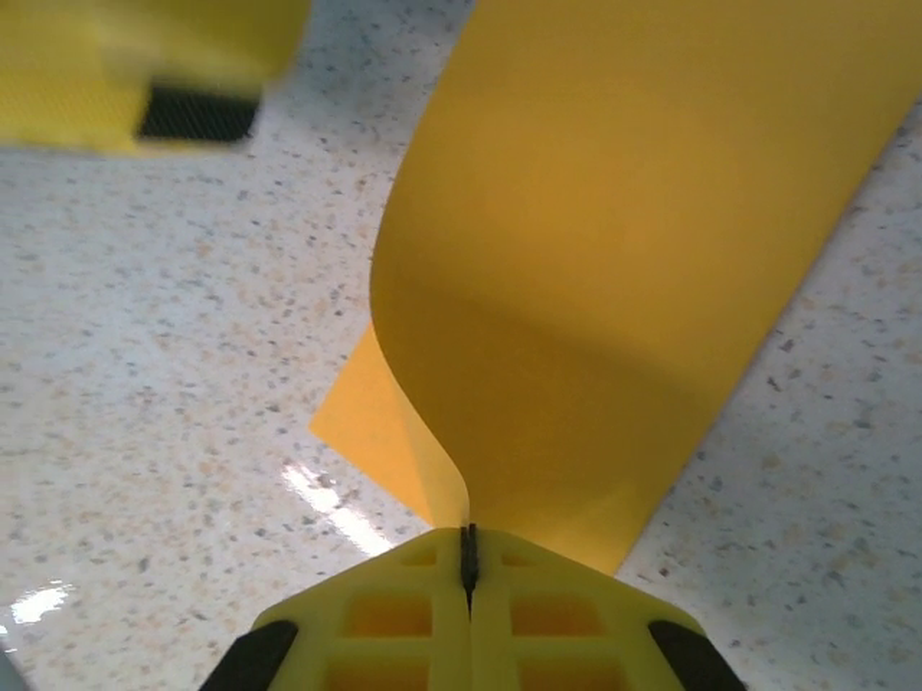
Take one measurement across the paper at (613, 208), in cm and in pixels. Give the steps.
True size: about 12.0 cm
Edges: (434, 96), (779, 313)
Size in pixels = sqrt((779 - 434)^2 + (313 - 96)^2) = 408 px
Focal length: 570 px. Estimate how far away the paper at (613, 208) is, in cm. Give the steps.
Distance = focal length * true size / size in pixels = 570 * 12.0 / 408 = 16.8 cm
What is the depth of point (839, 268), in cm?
13.9
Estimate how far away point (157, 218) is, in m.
0.210
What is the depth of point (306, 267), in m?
0.187
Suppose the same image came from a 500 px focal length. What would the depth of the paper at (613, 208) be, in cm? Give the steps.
Distance = focal length * true size / size in pixels = 500 * 12.0 / 408 = 14.7 cm
